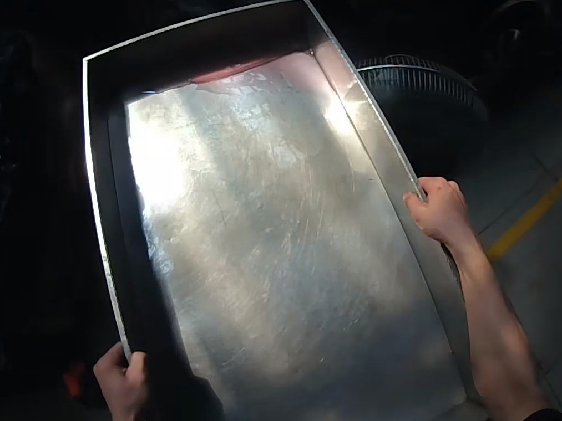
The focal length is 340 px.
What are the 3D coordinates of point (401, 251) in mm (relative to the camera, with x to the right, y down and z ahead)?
(194, 67, 525)

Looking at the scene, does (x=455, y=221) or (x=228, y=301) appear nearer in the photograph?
(x=455, y=221)

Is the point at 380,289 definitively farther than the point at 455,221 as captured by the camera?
Yes

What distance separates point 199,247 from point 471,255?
40.3cm

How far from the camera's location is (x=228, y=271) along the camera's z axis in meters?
0.53

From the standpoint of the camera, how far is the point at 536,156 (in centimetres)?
152.3

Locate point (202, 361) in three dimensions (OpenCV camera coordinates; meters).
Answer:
(-0.120, 0.233, 0.481)

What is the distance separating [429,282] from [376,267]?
0.09 metres

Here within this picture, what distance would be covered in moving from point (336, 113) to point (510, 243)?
4.417 ft

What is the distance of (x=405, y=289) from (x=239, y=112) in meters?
0.42

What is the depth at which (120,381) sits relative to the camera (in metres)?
0.35

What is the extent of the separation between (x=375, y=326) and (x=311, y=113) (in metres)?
0.39

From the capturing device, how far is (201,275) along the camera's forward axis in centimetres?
52.6

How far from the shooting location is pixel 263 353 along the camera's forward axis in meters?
0.48

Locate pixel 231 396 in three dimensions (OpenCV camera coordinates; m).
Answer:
(-0.076, 0.287, 0.466)

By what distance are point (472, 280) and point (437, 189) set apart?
0.415 ft

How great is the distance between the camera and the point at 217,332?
0.50 m

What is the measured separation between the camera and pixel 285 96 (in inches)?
24.65

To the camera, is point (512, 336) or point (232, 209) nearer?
point (512, 336)

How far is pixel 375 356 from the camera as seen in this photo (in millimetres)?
474

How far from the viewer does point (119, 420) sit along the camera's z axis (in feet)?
1.10
